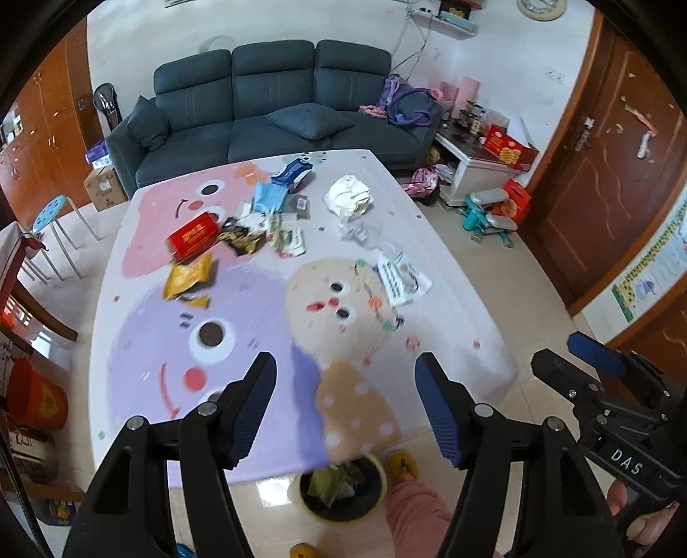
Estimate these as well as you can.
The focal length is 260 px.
Q1. How much extra depth does the spot at pixel (535,160) have over the pastel cartoon tablecloth seen at (257,300)?
A1. approx. 92.2 centimeters

Q2. Which has more distance from the camera: the low white cabinet seen at (477,168) or the spot at pixel (251,419)?
A2. the low white cabinet seen at (477,168)

Q3. The printed plastic bag seen at (399,279) — depth?
A3. approx. 40.8 centimeters

Q4. Determine the distance from the red box seen at (193,235) to the pastel cartoon tablecloth seen at (257,300).
A4. approx. 15.4 centimeters

Q5. Where along the depth axis is the red box seen at (193,235), counting from the camera?
A5. approx. 36.5 centimeters

